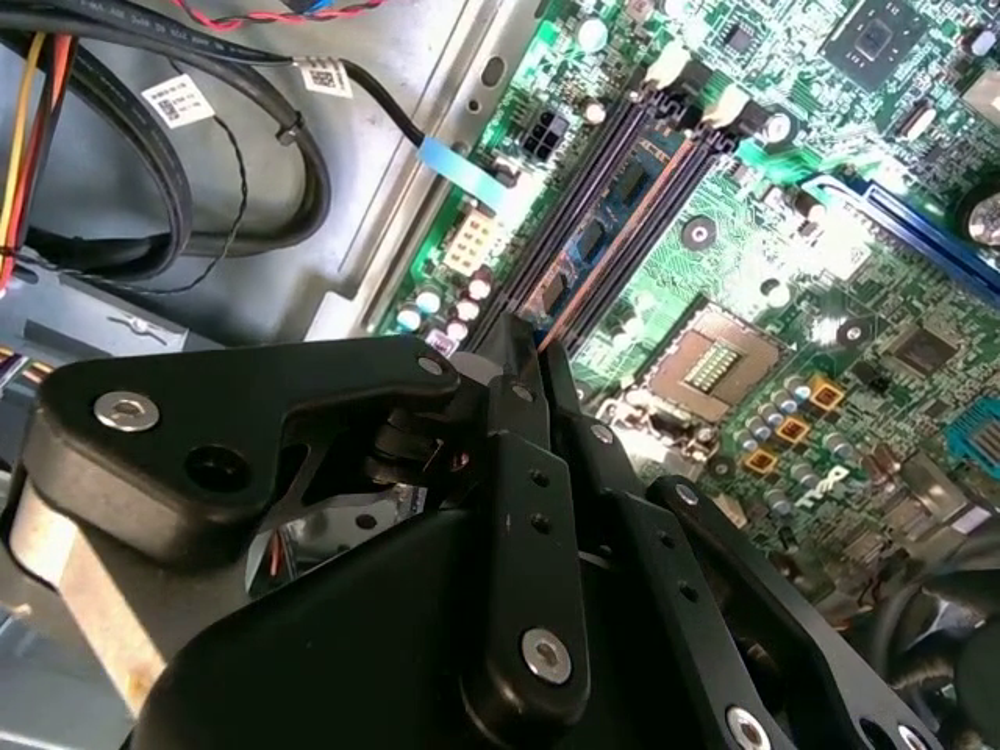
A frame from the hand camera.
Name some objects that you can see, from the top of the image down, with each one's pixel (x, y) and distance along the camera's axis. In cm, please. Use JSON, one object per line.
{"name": "black cable", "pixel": [364, 80], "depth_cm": 18.3}
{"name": "black RAM slot", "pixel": [619, 136], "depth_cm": 18.9}
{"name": "black RAM slot", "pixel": [697, 164], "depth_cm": 19.3}
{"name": "black cable", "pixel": [313, 210], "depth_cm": 21.4}
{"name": "green motherboard", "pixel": [782, 347], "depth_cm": 23.0}
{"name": "silver capacitor", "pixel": [797, 386], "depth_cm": 23.6}
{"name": "silver capacitor", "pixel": [783, 400], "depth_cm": 23.9}
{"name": "silver capacitor", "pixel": [767, 413], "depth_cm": 24.4}
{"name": "silver capacitor", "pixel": [757, 427], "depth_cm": 24.6}
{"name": "blue heatsink", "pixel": [975, 435], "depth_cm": 24.3}
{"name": "silver capacitor", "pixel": [744, 439], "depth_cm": 24.9}
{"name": "silver capacitor", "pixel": [836, 444], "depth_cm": 25.3}
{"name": "silver capacitor", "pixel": [803, 474], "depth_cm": 26.4}
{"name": "silver capacitor", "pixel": [775, 500], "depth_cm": 26.5}

